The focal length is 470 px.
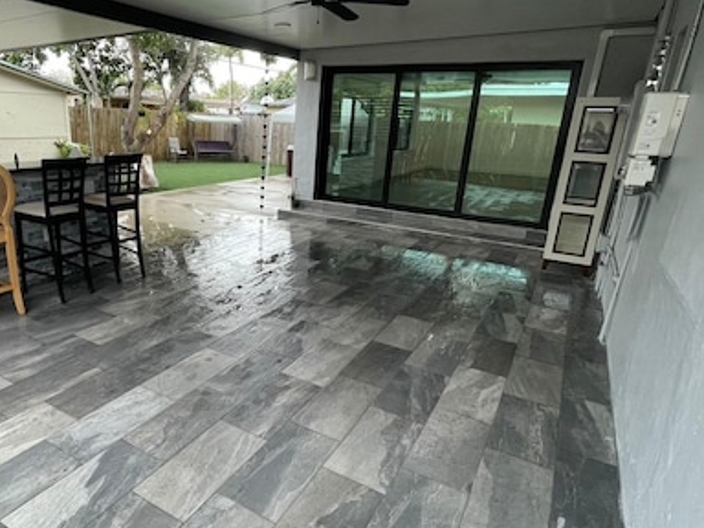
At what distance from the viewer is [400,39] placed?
6393 millimetres

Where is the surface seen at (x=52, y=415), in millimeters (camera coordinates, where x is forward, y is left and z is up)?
(2099, 1492, -754)

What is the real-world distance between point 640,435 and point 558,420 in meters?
0.60

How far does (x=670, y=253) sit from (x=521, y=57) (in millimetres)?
4512

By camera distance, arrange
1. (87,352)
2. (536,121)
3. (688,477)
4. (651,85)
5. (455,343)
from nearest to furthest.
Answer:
(688,477) → (87,352) → (455,343) → (651,85) → (536,121)

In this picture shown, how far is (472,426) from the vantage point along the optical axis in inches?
99.6

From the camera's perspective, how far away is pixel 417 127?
7.04 m

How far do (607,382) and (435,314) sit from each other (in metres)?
1.23

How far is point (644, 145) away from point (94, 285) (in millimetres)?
4027

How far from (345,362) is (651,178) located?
2.06 meters

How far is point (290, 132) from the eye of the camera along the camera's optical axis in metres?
15.7

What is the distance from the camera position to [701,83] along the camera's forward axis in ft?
8.73

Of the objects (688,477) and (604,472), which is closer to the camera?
(688,477)

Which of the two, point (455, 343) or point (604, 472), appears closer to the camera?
point (604, 472)

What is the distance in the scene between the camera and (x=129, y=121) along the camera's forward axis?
10.3m

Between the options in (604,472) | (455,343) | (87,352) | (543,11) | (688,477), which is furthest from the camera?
(543,11)

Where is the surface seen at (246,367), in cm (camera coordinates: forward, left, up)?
(280, 66, -63)

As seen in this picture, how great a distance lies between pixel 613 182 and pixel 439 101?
8.23 feet

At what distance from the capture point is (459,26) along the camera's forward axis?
5.63 metres

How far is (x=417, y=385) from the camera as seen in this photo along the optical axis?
2.86 meters

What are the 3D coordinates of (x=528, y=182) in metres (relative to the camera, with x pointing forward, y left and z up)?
(6.64, -2.16, 1.03)

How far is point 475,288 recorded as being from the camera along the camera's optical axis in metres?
4.72

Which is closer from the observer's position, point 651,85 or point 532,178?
point 651,85
